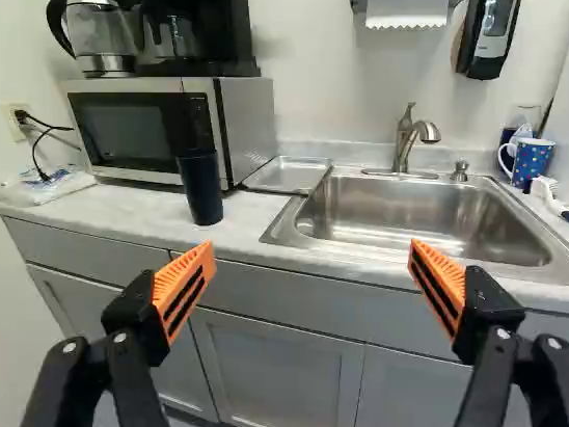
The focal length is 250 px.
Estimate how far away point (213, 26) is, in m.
0.681
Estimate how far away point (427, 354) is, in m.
0.495
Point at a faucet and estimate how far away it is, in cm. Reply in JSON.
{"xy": [418, 128], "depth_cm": 67.7}
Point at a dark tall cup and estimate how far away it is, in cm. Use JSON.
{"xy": [199, 170], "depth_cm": 52.6}
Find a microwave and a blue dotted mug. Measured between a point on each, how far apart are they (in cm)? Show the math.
Microwave: pixel (139, 123), depth ≈ 68.0 cm
Blue dotted mug: pixel (534, 154), depth ≈ 69.8 cm
Difference across the image ≈ 111.3 cm
Depth difference = 69.8 - 68.0 = 1.8 cm
Total distance = √(difference across the image² + depth difference²) = √(111.3² + 1.8²) = 111.3 cm
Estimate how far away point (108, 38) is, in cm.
68.8
